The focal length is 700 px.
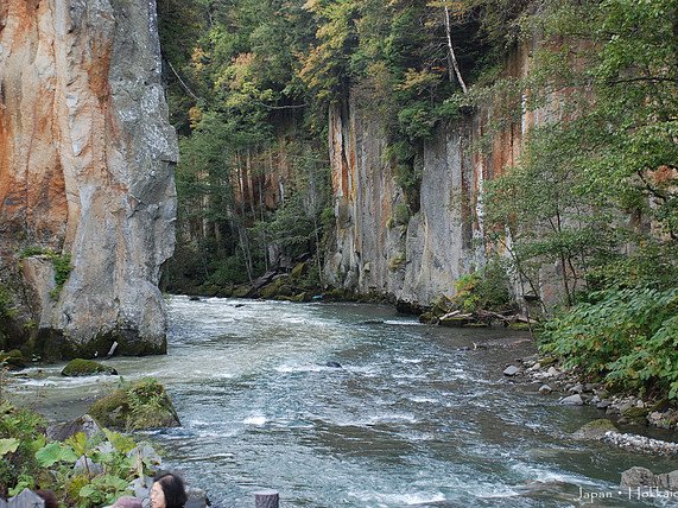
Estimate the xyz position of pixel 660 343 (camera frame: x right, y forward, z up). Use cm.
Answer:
(410, 891, -114)

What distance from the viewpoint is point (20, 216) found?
17.0 m

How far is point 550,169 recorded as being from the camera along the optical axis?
50.6 ft

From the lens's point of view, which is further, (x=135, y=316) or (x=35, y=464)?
(x=135, y=316)

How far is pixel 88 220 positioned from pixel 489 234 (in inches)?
399

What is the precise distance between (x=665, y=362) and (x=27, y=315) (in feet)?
44.7

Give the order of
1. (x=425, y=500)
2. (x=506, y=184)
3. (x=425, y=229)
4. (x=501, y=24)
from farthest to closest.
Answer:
(x=425, y=229) > (x=501, y=24) > (x=506, y=184) > (x=425, y=500)

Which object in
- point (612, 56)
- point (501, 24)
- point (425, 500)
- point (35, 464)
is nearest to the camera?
point (35, 464)

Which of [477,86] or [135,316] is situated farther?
[477,86]

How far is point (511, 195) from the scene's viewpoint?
1681cm

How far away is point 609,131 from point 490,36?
50.0ft

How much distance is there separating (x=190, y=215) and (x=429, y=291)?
74.3 ft

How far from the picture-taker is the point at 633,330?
33.3 feet

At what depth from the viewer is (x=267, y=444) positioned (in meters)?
9.13

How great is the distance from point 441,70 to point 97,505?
2498 cm

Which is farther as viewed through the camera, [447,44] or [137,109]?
[447,44]

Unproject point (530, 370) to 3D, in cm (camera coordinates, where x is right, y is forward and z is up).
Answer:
(385, 1412, -236)

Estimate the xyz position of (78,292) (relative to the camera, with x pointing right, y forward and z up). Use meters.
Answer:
(-6.21, 16.91, -0.92)

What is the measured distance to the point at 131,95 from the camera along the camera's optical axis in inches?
728

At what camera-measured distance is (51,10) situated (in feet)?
56.9

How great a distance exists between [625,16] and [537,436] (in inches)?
217

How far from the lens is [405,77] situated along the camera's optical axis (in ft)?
93.9

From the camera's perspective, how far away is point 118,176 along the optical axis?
1792cm
